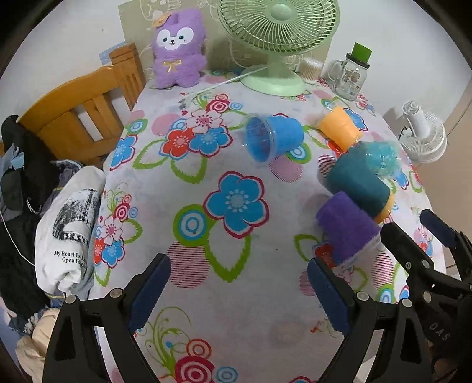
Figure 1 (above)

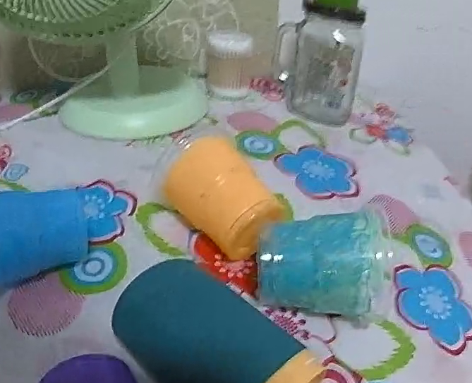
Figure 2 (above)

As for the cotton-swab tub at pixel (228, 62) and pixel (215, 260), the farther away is the cotton-swab tub at pixel (228, 62).
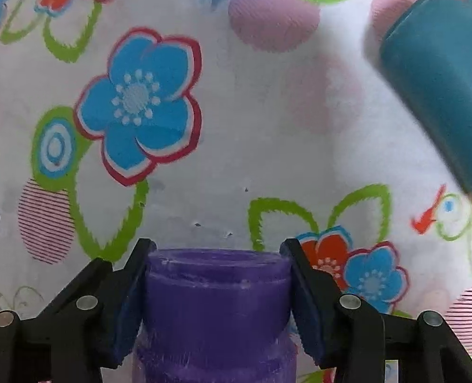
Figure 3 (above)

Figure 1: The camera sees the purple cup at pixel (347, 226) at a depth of 0.178m.
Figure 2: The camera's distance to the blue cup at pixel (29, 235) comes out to 0.247m.
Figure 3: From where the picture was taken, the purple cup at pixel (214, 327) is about 0.079m away.
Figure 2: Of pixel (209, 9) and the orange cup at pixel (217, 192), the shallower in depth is the orange cup at pixel (217, 192).
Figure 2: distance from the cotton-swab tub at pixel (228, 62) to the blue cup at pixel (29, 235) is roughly 0.345m
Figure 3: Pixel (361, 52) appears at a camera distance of 0.137m.
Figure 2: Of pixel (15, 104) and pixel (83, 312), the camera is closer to pixel (83, 312).
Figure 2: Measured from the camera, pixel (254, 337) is 0.198m away.
